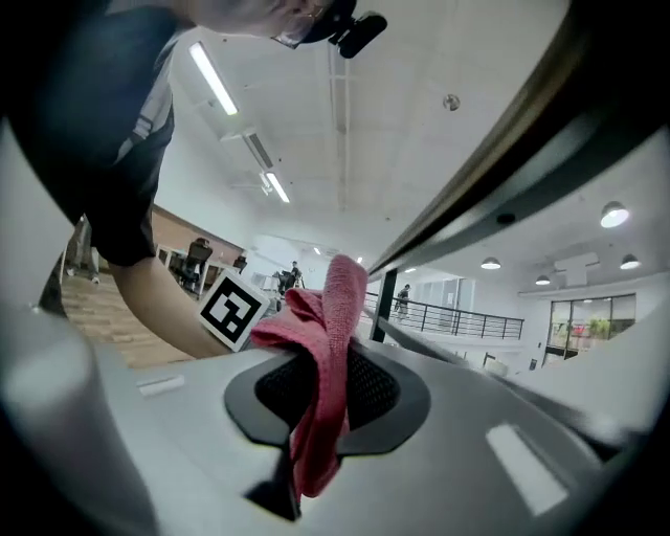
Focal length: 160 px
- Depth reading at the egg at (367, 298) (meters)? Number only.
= Not in the image
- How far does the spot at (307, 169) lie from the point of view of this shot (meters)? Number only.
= 3.42
